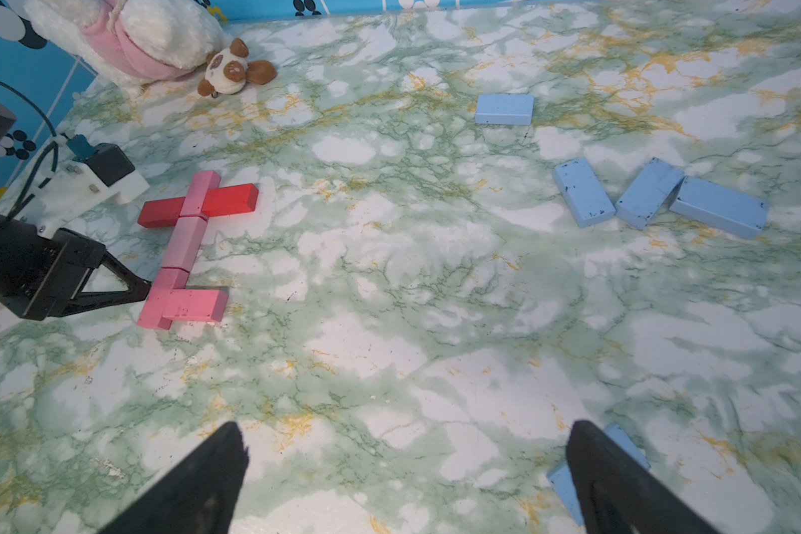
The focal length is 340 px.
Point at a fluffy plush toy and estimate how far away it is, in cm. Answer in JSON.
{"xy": [230, 70], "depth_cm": 47.1}
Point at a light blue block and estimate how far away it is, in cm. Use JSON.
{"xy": [718, 206], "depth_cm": 28.0}
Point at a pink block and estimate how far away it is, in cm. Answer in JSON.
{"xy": [206, 178], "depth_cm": 41.7}
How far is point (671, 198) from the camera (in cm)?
30.4
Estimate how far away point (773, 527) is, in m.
0.206
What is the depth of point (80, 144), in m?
0.306
